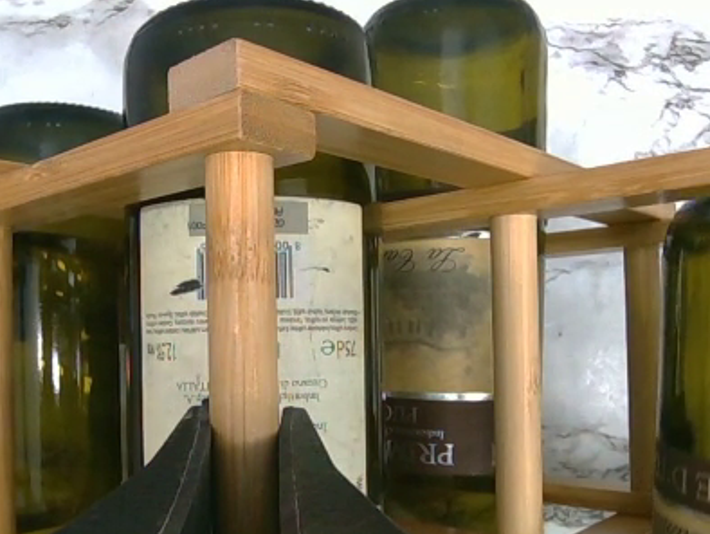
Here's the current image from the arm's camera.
Do you think pixel (575, 309) or the wine rack at (242, 255) is closer to the camera?
=> wine rack at (242, 255)
Can you measure the wine rack at (242, 255) to pixel (575, 309), in cm? Leave out the unit.
=> 27.9
For this image, determine the depth of pixel (682, 193). [cm] Leave out the unit.
=> 18.3
How far is pixel (316, 377) from where the picture was taken, in cm? Leave out the unit.
=> 17.5
What's the z-distance of pixel (265, 64) from the camera, in cm? Leave out the unit.
=> 13.7
